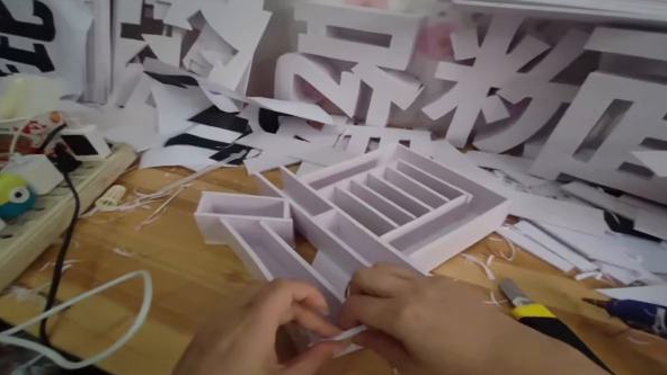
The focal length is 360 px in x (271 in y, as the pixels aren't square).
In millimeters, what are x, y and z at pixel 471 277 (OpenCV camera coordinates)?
(139, 119, 361)

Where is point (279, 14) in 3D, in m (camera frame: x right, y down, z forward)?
(-0.088, -0.378, 0.568)

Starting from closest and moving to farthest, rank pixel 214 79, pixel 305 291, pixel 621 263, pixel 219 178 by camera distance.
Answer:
pixel 305 291 → pixel 621 263 → pixel 219 178 → pixel 214 79

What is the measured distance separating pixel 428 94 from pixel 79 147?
1.744ft

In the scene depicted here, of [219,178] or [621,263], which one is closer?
[621,263]

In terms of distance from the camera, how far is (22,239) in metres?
0.35

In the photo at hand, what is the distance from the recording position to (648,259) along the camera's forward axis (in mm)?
374

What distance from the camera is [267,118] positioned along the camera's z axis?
64.8 centimetres

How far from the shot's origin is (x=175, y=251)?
380 mm

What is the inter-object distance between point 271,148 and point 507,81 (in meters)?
0.37

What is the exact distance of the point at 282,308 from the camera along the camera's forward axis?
0.688 ft

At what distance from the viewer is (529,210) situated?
1.471 ft

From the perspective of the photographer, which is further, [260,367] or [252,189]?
[252,189]

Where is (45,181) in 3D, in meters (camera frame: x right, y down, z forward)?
(-0.316, -0.010, 0.403)

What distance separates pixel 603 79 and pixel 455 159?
8.94 inches

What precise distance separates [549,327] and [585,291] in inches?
3.35

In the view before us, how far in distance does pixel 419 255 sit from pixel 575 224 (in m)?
0.23

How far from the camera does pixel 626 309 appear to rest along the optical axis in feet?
0.97

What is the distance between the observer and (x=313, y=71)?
59.2 cm

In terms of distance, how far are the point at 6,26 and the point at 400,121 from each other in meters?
0.80

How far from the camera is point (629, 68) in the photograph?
1.352ft

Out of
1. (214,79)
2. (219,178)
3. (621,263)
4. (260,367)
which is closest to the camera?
(260,367)
